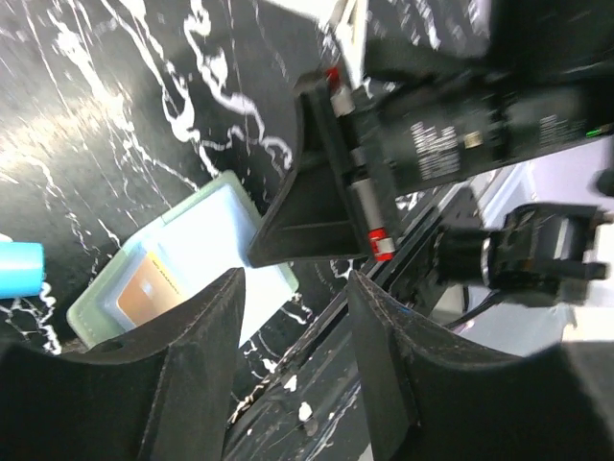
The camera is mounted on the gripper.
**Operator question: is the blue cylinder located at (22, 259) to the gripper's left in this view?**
yes

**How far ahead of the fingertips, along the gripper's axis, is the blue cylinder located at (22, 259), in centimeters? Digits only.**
1.5

